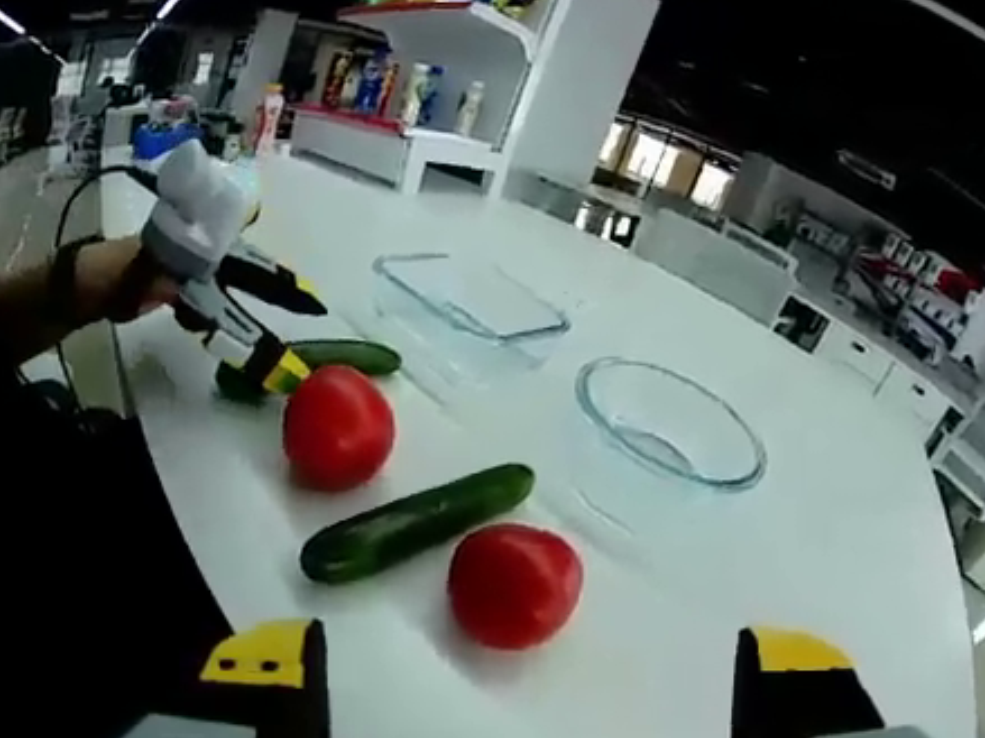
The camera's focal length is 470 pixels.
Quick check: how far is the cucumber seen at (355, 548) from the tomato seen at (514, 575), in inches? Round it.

about 3 inches

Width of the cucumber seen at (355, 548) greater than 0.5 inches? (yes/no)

yes

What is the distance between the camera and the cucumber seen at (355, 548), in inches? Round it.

about 9 inches

